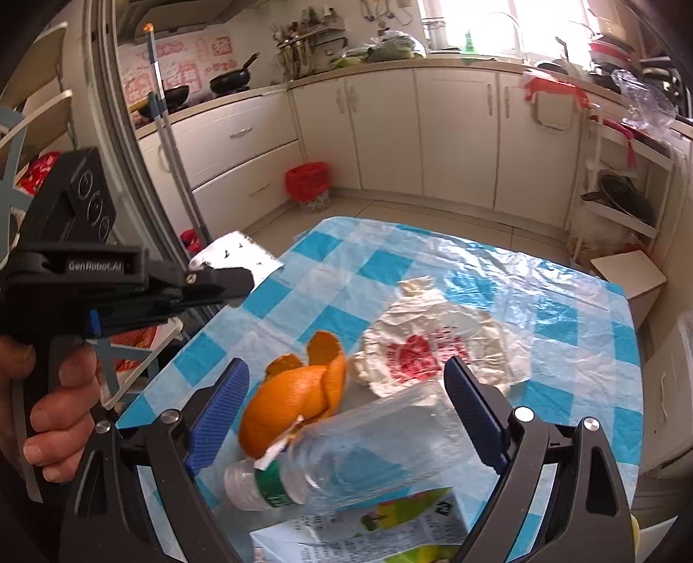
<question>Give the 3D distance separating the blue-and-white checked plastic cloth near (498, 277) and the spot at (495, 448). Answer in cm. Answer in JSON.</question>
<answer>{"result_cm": 27.0}</answer>
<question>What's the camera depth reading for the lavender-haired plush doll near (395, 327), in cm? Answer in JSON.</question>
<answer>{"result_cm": null}</answer>
